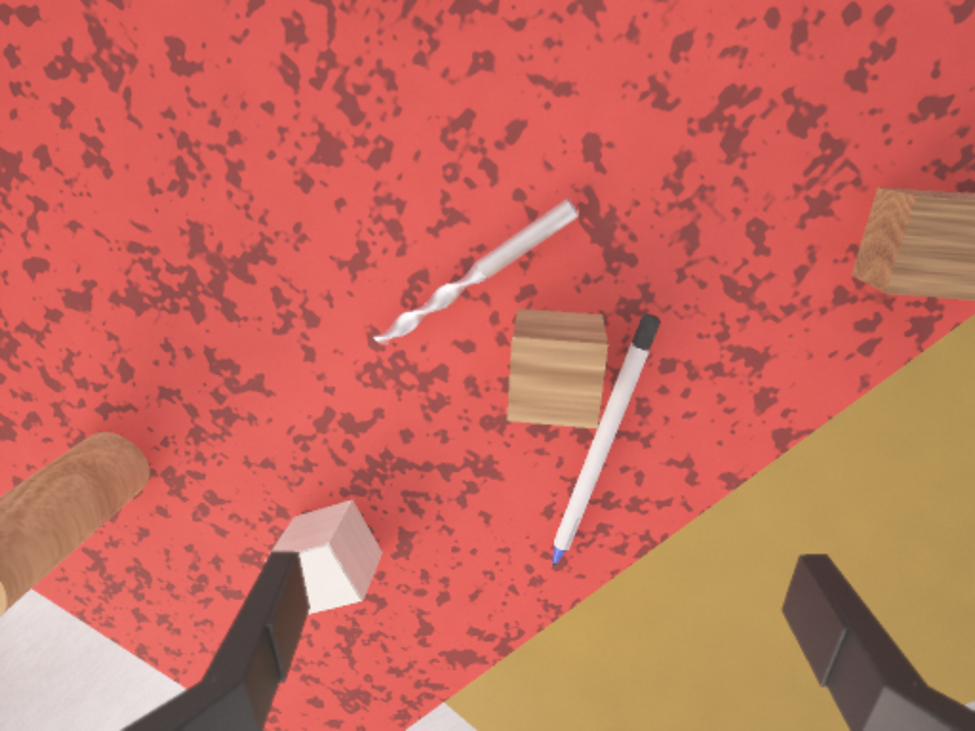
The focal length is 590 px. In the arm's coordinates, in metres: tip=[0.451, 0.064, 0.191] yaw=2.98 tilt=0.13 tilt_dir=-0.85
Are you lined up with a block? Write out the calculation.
Block: pixel (557, 368)
Spot straight below the gripper: (552, 375)
Gap right in the picture ≈ 0.002 m
Gap up in the picture ≈ 0.002 m
Picture right, in the arm's axes = (cos(yaw), sin(yaw)) = (cos(2.98), sin(2.98)) = (-0.987, 0.161)
Picture up, in the arm's axes = (-sin(yaw), cos(yaw)) = (-0.161, -0.987)
Move = gap right × picture right + gap up × picture up = 0.002 × (-0.987, 0.161) + 0.002 × (-0.161, -0.987) = (-0.002, -0.002) m
New position = tip + move = (0.451, 0.064) + (-0.002, -0.002) = (0.449, 0.062) m
Distance to move = √((-0.002)² + (-0.002)²) = 0.003 m
Lined up (within 0.02 m)? 0.003 < 0.02, so yes
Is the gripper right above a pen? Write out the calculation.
Pen: pixel (606, 433)
Spot straight below the gripper: (552, 375)
Gap right in the picture ≈ 0.022 m
Gap up in the picture ≈ -0.034 m
Picture right, in the arm's axes = (cos(yaw), sin(yaw)) = (cos(2.98), sin(2.98)) = (-0.987, 0.161)
Picture up, in the arm's axes = (-sin(yaw), cos(yaw)) = (-0.161, -0.987)
Move = gap right × picture right + gap up × picture up = 0.022 × (-0.987, 0.161) + (-0.034) × (-0.161, -0.987) = (-0.016, 0.037) m
New position = tip + move = (0.451, 0.064) + (-0.016, 0.037) = (0.435, 0.101) m
Distance to move = √((-0.016)² + 0.037²) = 0.040 m
Lined up (within 0.02 m)? 0.040 ≥ 0.02, so no
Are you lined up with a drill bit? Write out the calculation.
Drill bit: pixel (486, 267)
Spot straight below the gripper: (552, 375)
Gap right in the picture ≈ -0.024 m
Gap up in the picture ≈ 0.031 m
Picture right, in the arm's axes = (cos(yaw), sin(yaw)) = (cos(2.98), sin(2.98)) = (-0.987, 0.161)
Picture up, in the arm's axes = (-sin(yaw), cos(yaw)) = (-0.161, -0.987)
Move = gap right × picture right + gap up × picture up = -0.024 × (-0.987, 0.161) + 0.031 × (-0.161, -0.987) = (0.019, -0.034) m
New position = tip + move = (0.451, 0.064) + (0.019, -0.034) = (0.470, 0.030) m
Distance to move = √(0.019² + (-0.034)²) = 0.039 m
Lined up (within 0.02 m)? 0.039 ≥ 0.02, so no
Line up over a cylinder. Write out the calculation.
Cylinder: pixel (63, 509)
Spot straight below the gripper: (552, 375)
Gap right in the picture ≈ -0.182 m
Gap up in the picture ≈ -0.057 m
Picture right, in the arm's axes = (cos(yaw), sin(yaw)) = (cos(2.98), sin(2.98)) = (-0.987, 0.161)
Picture up, in the arm's axes = (-sin(yaw), cos(yaw)) = (-0.161, -0.987)
Move = gap right × picture right + gap up × picture up = -0.182 × (-0.987, 0.161) + (-0.057) × (-0.161, -0.987) = (0.189, 0.027) m
New position = tip + move = (0.451, 0.064) + (0.189, 0.027) = (0.640, 0.091) m
Distance to move = √(0.189² + 0.027²) = 0.191 m
Lined up already (within 0.02 m)? 0.191 ≥ 0.02, so no
